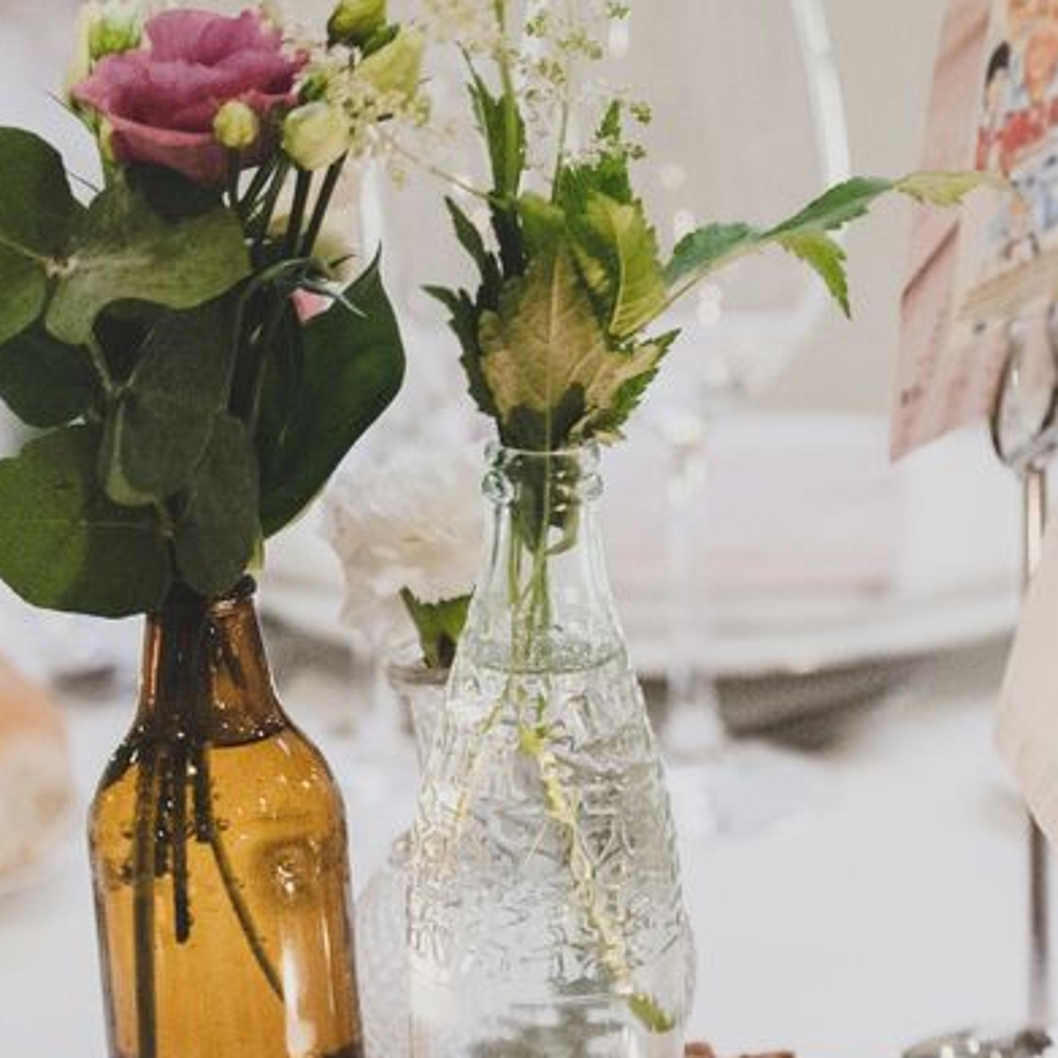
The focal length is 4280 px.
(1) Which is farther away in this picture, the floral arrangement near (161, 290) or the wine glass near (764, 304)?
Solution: wine glass
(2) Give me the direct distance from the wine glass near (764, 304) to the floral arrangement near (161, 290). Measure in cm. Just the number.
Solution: 34.6
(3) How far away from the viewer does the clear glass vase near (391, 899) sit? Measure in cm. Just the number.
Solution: 98.0
